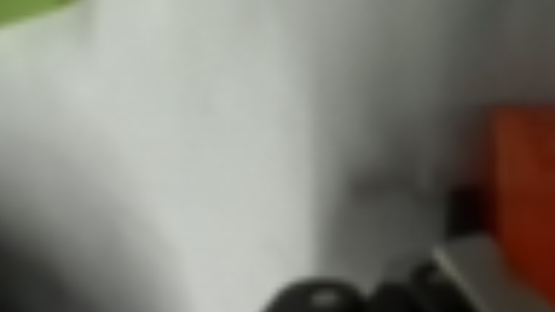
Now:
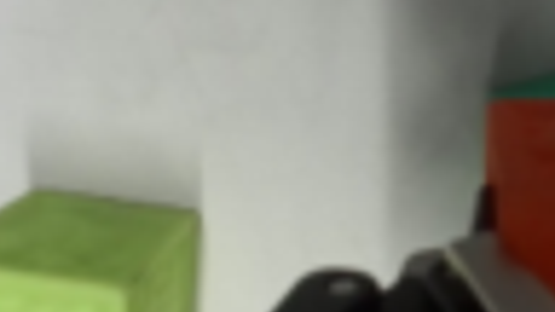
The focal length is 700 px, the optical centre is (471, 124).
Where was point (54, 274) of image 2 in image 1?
out of view
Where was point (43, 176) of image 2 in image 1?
out of view
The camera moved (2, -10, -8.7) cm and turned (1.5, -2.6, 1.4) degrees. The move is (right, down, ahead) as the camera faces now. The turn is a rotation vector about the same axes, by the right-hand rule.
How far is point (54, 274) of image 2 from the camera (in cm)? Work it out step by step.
Same point in image 1: out of view, so can't triangulate
Estimated depth ≈ 18.2 cm
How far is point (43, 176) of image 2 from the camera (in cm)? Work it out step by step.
Same point in image 1: out of view, so can't triangulate
Estimated depth ≈ 22.3 cm
